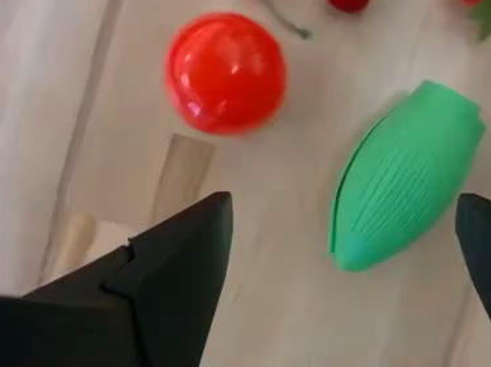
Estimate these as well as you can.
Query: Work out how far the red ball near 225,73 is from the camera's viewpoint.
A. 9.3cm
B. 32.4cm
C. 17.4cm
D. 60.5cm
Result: C.
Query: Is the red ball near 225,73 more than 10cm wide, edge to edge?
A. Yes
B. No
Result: B.
